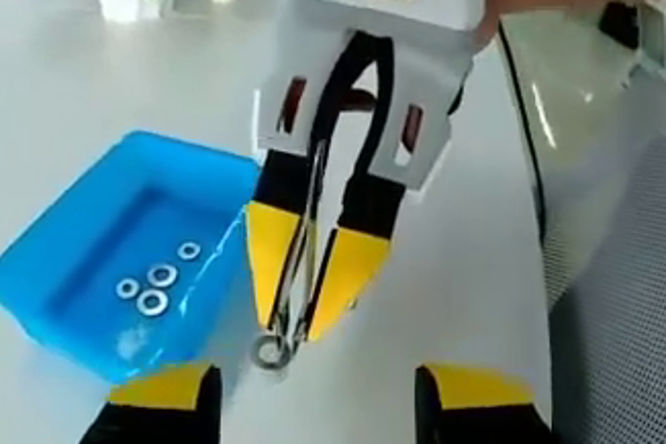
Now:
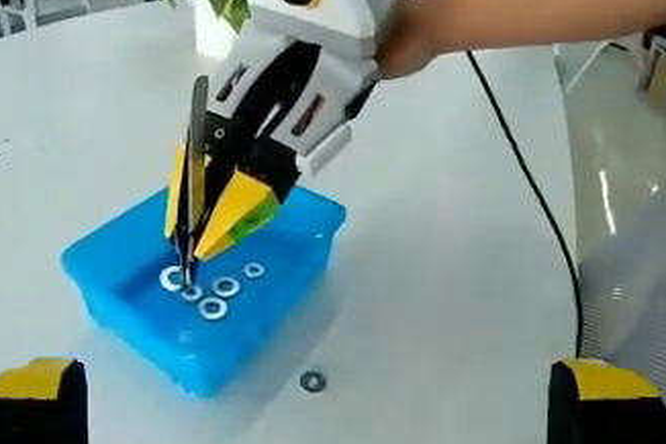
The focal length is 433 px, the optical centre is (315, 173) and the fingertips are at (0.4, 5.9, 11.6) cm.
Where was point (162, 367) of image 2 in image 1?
[110, 380]
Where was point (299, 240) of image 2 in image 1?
[229, 208]
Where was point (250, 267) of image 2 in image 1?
[184, 247]
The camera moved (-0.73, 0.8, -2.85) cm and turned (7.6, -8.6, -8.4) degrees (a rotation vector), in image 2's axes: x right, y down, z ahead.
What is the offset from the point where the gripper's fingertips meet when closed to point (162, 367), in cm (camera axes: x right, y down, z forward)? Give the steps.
In image 1: (110, 380)
Lens distortion: too large to triangulate
Estimated depth ≈ 22.3 cm
Right of the camera ≈ -8.9 cm
Down from the camera ≈ 11.3 cm
Offset = (right, down, depth) - fingertips = (-8.9, 11.3, 22.3) - (0.4, 5.9, 11.6) = (-9.3, 5.4, 10.7) cm
Between the fingers? no
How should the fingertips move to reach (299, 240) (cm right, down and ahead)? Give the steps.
In image 1: (229, 208)
Lens distortion: small
Corrected for the turn = (229, 208) rotated by (-7.6, 8.6, 8.4) degrees = (286, 257)
Shift in y = 257 - 240 = 17 px
Pixels from centre = 257 - 173 = 84 px
Depth = (focal length · move down - pixels from centre · move ahead) / shift = (433 · 0.8 - 84 · (-2.85)) / 17 = (346.4 - (-239.4)) / 17 = 585.8 / 17 = 34.5 cm
Right of the camera = (x - centre x) · depth / focal length = (299 - 315) · 34.5 / 433 = -1.3 cm
Down from the camera = (y - centre y) · depth / focal length = (240 - 173) · 34.5 / 433 = 5.3 cm
Offset = (right, down, depth) - fingertips = (-1.3, 5.3, 34.5) - (0.4, 5.9, 11.6) = (-1.7, -0.6, 22.9) cm
Between the fingers? no
